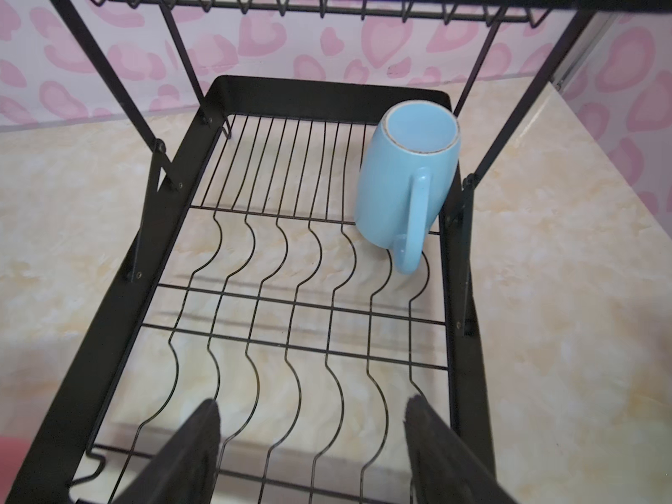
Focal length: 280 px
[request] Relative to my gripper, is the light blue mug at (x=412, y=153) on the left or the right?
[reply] Right
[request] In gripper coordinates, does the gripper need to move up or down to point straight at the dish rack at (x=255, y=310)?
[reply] Down
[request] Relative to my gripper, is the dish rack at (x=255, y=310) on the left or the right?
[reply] Left
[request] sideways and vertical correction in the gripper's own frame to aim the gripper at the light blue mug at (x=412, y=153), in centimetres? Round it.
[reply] Right: 7 centimetres and up: 6 centimetres
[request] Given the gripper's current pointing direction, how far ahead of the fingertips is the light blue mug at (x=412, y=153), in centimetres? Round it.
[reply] 15 centimetres
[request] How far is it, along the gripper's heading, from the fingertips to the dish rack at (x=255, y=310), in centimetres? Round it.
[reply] 15 centimetres
